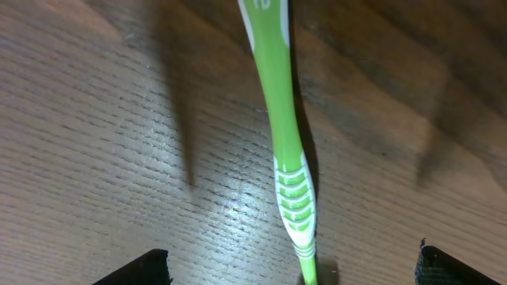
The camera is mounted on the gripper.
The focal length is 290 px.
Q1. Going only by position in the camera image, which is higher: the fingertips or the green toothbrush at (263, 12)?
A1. The green toothbrush at (263, 12)

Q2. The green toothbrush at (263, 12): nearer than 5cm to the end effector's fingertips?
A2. No

